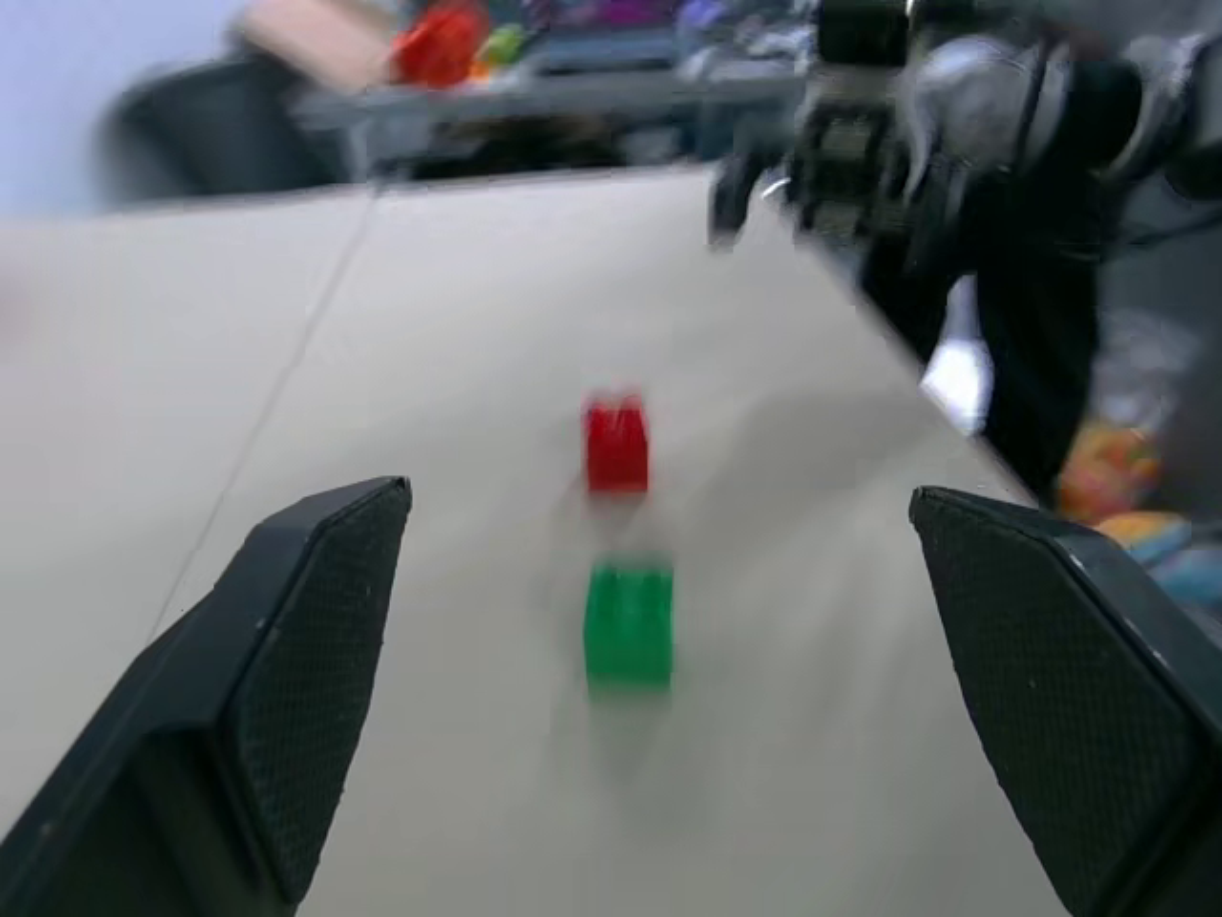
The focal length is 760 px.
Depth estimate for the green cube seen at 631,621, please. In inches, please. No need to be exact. Approximately 10 inches
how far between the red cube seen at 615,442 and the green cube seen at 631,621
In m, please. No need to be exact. Approximately 0.11 meters
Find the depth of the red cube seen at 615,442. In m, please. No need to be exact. Approximately 0.35 meters
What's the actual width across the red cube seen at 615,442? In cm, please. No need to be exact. Approximately 3 centimeters
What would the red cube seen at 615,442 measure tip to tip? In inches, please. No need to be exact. Approximately 2 inches
